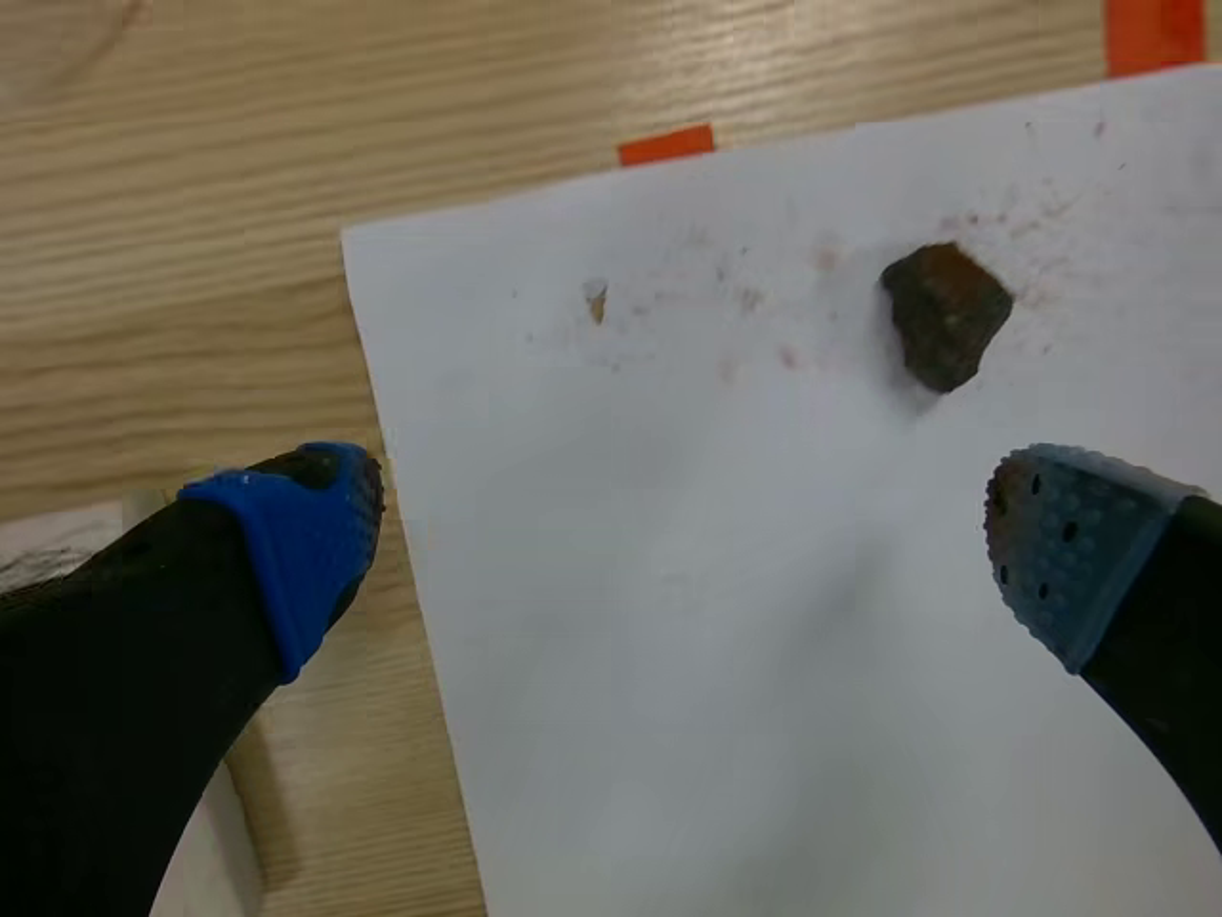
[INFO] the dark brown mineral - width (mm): 25
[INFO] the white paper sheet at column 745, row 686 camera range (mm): 172
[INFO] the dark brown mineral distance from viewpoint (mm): 143
